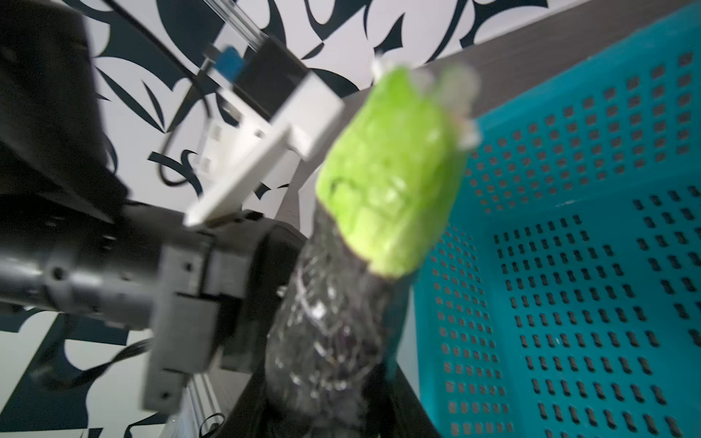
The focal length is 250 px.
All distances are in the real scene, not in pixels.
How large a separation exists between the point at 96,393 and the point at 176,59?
0.681 meters

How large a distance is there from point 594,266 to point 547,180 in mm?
74

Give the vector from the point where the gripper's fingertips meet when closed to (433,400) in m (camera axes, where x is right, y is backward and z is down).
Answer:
(0.058, -0.054, 0.052)

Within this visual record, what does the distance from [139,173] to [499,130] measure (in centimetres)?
63.5

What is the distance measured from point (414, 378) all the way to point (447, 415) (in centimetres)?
11.5

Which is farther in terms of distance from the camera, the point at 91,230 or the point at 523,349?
the point at 523,349

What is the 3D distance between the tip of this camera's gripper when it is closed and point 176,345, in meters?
0.057

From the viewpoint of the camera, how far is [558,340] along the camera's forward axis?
19.6cm

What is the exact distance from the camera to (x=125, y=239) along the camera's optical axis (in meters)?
0.105

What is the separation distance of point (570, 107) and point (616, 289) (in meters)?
0.132

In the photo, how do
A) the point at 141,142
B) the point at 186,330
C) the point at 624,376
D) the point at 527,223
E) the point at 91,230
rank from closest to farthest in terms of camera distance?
the point at 186,330 < the point at 91,230 < the point at 624,376 < the point at 527,223 < the point at 141,142

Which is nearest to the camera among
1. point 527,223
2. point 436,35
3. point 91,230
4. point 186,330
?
point 186,330

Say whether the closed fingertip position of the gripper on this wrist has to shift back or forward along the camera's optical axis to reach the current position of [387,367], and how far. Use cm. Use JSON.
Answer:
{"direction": "back", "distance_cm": 3.1}

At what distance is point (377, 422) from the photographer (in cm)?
6.6

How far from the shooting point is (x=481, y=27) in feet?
1.281

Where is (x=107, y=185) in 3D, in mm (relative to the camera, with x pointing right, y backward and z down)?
(-95, -101, -14)

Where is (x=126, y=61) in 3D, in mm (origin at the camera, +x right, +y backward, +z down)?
(-418, -486, -295)

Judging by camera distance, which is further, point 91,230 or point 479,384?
point 479,384

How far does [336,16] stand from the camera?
0.488m

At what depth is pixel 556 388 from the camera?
18.6cm

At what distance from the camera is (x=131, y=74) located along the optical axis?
1.614 ft

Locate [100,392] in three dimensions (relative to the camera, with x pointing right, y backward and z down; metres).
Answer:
(-0.496, -0.513, 0.336)

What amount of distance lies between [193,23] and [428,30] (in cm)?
50.2

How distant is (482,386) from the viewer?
182mm

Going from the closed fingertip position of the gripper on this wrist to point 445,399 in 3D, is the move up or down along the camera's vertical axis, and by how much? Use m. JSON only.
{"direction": "down", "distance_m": 0.054}

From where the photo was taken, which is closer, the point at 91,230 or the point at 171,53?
the point at 91,230

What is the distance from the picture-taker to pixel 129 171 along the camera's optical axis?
19.95 inches
